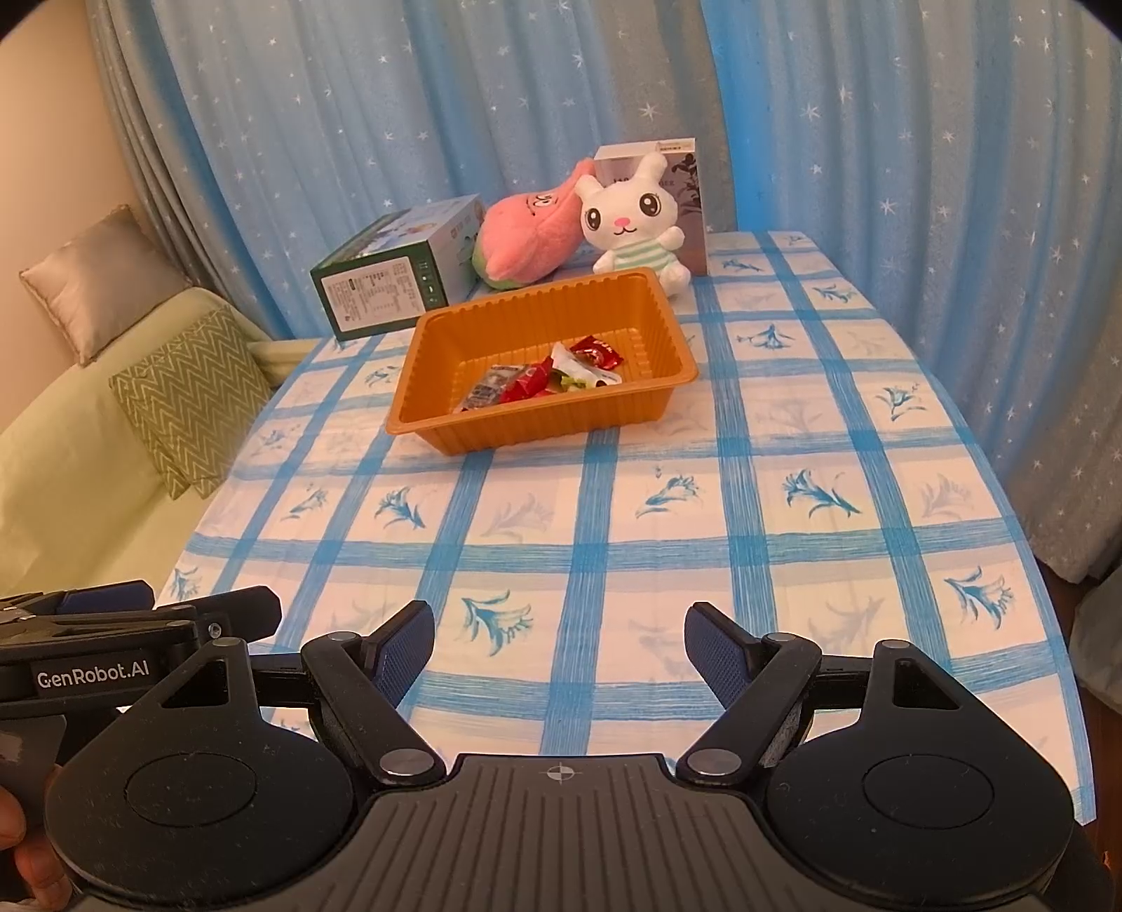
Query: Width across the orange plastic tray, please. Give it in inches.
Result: about 10.7 inches
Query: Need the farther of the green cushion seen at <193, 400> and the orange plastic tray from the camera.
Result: the green cushion
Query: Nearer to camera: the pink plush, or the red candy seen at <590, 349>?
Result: the red candy
